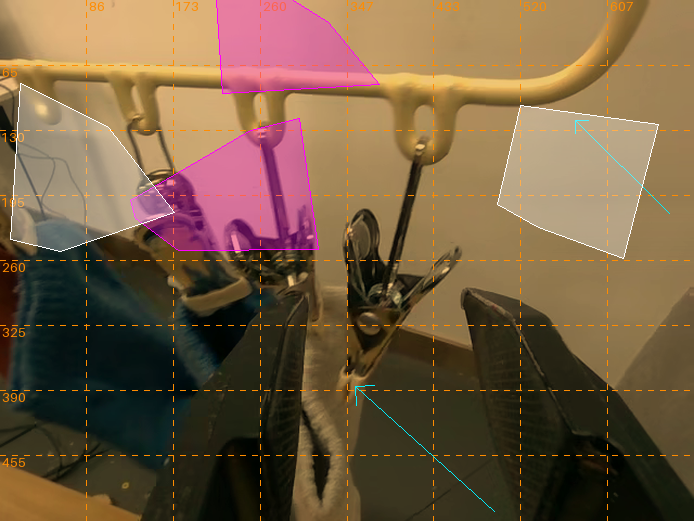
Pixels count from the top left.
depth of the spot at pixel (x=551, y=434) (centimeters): 6.4
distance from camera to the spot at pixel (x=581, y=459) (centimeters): 6.1
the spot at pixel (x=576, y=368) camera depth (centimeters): 6.9
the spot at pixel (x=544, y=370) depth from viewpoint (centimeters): 6.8
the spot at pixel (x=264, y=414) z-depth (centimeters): 6.3
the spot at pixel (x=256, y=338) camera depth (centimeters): 7.9
